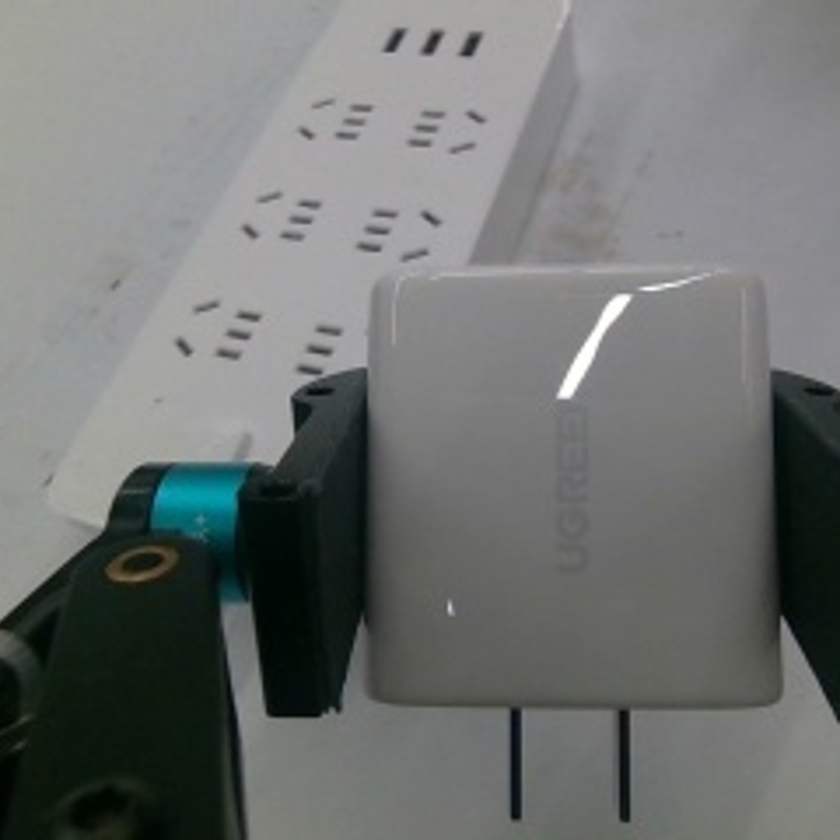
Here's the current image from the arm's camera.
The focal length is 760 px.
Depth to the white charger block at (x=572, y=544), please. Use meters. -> 0.092
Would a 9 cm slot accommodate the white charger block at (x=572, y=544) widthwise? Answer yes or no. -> Yes
